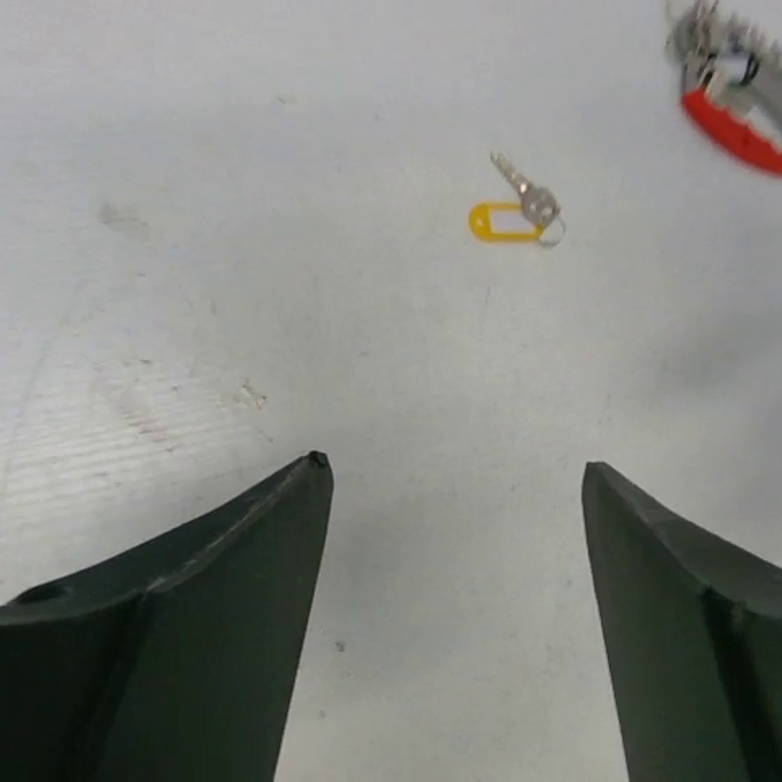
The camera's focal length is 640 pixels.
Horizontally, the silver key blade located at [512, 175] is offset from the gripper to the right.
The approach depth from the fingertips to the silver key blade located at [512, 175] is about 10.3 in.
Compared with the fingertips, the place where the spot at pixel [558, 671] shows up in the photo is lower.
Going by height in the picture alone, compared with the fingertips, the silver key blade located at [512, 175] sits higher.
